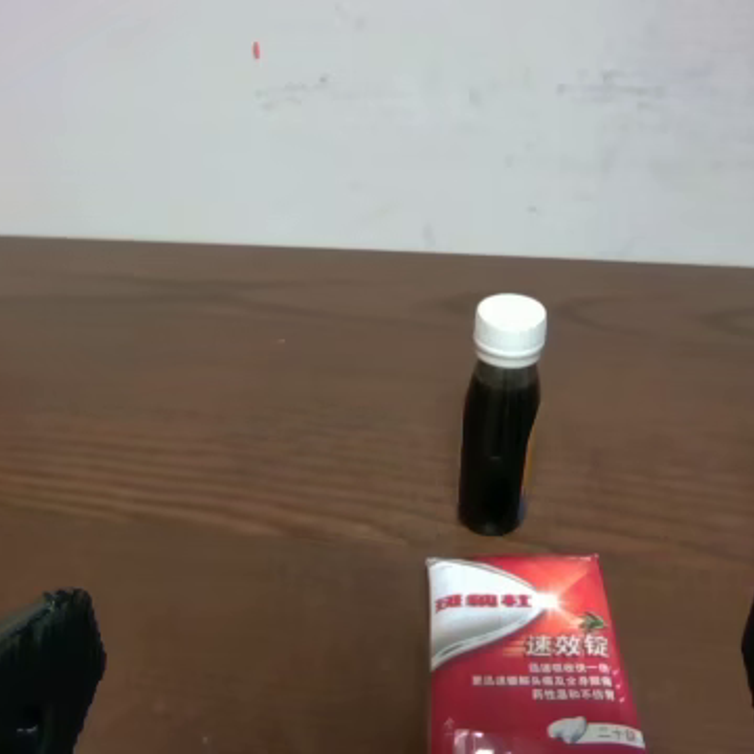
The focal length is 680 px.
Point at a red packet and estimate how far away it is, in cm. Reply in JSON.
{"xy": [530, 688], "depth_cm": 22.4}
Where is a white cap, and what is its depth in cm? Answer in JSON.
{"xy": [512, 315], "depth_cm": 28.0}
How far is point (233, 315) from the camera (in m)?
0.525
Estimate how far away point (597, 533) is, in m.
0.332
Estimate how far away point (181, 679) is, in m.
0.269
